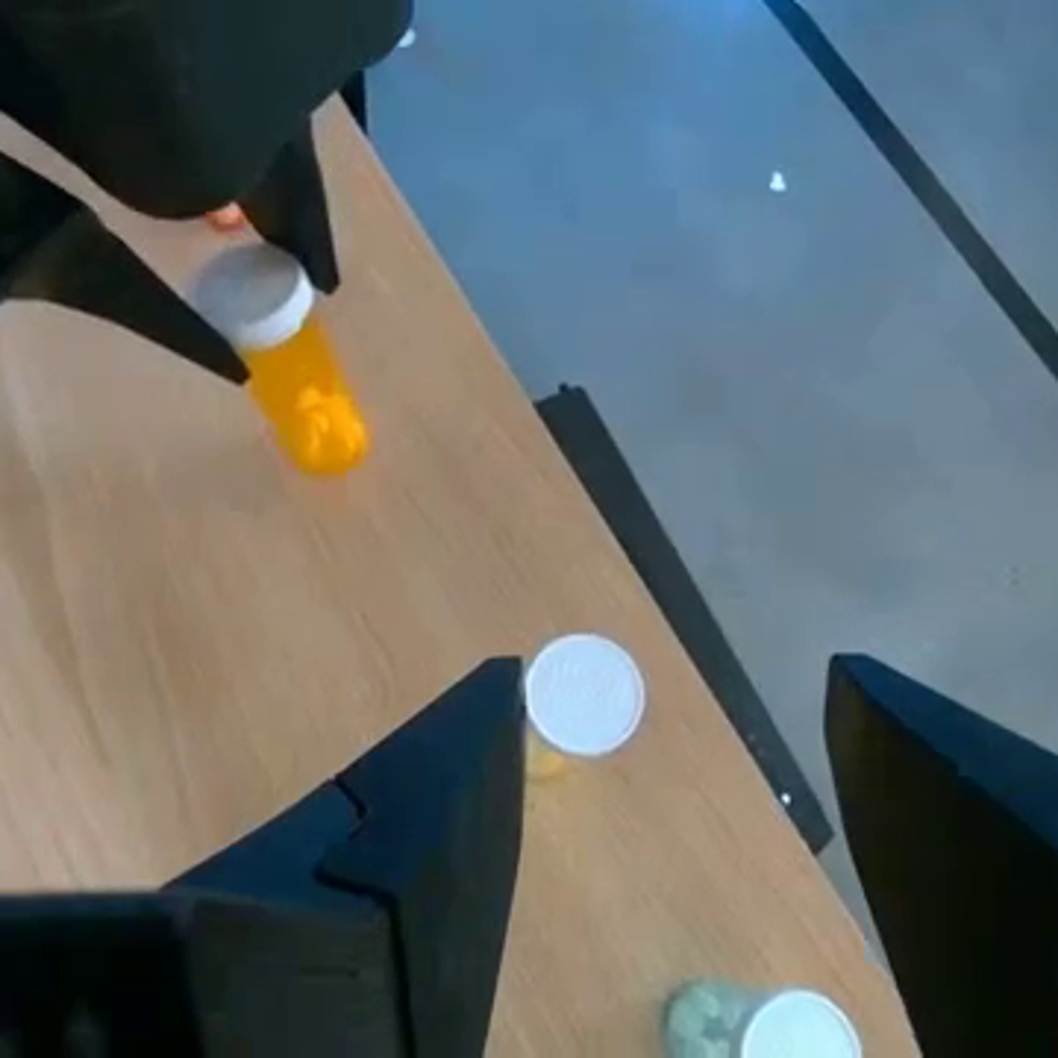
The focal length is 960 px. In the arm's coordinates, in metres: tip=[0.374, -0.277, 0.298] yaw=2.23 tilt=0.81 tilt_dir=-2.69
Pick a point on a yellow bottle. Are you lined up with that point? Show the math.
Yellow bottle: at (583, 700)
Where the gripper would land, going straight down: (512, 844)
Gap right in the image ≈ 0.006 m
Gap up in the image ≈ 0.022 m
Image right, in the arm's axes = (cos(yaw), sin(yaw)) = (cos(2.23), sin(2.23)) = (-0.612, 0.790)
Image up, in the arm's axes = (-sin(yaw), cos(yaw)) = (-0.790, -0.612)
Move = gap right × image right + gap up × image up = 0.006 × (-0.612, 0.790) + 0.022 × (-0.790, -0.612) = (-0.021, -0.009) m
New position = tip + move = (0.374, -0.277) + (-0.021, -0.009) = (0.353, -0.286) m
Length of the move = √((-0.021)² + (-0.009)²) = 0.023 m
Lined up (within 0.02 m)? 0.023 ≥ 0.02, so no
